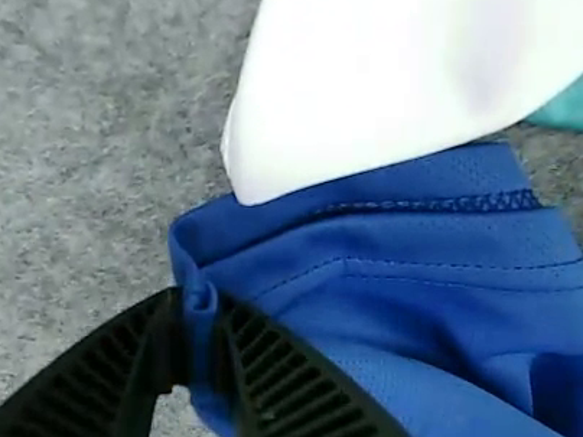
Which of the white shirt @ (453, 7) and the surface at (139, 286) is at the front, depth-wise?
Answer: The white shirt @ (453, 7).
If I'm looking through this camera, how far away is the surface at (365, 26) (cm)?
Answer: Approximately 10.6 cm.
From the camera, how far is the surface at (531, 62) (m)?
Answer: Approximately 0.110 m.
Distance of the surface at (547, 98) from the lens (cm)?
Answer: Approximately 11.3 cm.
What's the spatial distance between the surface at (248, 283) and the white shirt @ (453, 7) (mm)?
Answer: Approximately 69 mm.
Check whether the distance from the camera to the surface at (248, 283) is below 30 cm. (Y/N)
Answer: Y.
